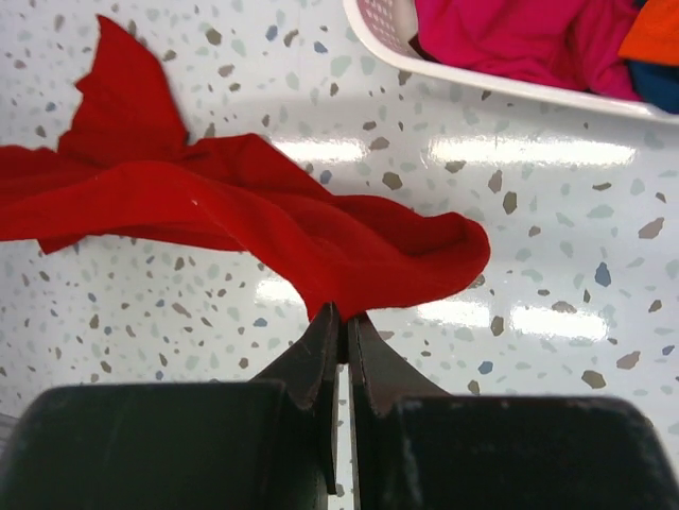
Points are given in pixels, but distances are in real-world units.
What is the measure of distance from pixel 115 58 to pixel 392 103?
0.338 metres

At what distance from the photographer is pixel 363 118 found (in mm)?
412

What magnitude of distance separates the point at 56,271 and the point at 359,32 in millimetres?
543

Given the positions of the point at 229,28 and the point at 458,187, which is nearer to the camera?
the point at 458,187

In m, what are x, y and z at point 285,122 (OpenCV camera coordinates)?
(-0.065, -0.146, 0.439)

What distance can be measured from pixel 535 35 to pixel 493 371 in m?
0.296

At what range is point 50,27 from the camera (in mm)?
517

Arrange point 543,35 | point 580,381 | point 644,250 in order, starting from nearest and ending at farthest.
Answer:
1. point 543,35
2. point 644,250
3. point 580,381

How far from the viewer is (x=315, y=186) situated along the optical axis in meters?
0.432

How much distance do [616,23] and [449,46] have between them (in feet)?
0.340

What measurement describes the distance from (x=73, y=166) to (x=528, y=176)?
518 millimetres

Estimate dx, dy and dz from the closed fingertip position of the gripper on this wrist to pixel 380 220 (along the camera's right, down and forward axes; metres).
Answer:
(0.033, -0.057, 0.253)

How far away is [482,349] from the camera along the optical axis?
415 millimetres

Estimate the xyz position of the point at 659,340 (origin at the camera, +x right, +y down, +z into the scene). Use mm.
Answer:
(274, 69, 363)

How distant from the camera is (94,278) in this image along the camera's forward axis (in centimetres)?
57.1

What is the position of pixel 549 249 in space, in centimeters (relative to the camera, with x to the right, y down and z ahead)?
(18.4, -1.1, 37.9)

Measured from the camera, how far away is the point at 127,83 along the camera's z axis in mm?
485

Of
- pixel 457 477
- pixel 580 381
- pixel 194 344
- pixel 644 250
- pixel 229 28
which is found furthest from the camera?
pixel 194 344

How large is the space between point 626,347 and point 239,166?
16.47 inches

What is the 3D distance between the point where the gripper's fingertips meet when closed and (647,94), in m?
0.248

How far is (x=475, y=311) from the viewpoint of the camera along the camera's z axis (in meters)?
0.411

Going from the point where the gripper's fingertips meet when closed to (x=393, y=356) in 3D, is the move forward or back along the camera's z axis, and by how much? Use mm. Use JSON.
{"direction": "back", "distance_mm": 56}

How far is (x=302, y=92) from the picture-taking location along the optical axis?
1.402 ft

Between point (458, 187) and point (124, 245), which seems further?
point (124, 245)

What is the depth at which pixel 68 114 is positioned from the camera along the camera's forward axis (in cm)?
53.4

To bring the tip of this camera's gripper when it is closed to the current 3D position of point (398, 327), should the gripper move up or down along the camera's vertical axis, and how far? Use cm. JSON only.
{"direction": "down", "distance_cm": 5.2}

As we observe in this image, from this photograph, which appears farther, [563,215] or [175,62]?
[175,62]
